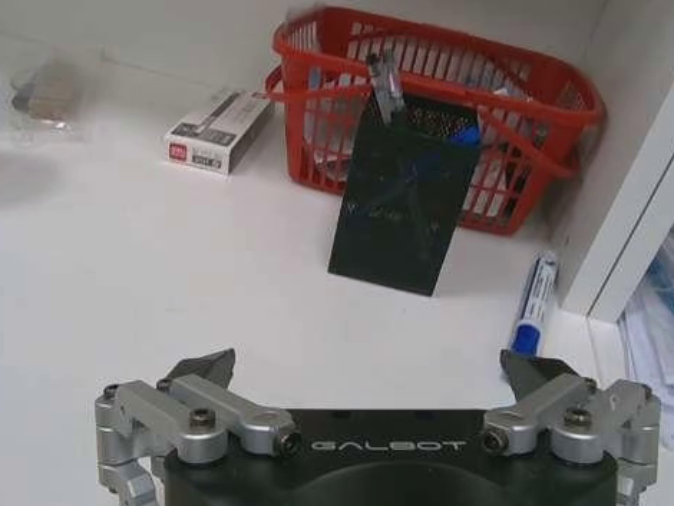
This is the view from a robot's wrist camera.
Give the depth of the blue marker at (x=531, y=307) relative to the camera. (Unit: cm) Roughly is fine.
about 37 centimetres
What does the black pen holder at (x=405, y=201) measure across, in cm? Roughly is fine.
about 7 centimetres
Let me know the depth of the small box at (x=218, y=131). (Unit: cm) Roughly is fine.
about 47 centimetres
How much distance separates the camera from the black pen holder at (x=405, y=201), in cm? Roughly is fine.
about 34 centimetres
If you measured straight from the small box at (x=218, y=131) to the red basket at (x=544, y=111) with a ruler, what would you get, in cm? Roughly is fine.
about 26 centimetres
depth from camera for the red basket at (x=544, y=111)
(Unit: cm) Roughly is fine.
about 37 centimetres
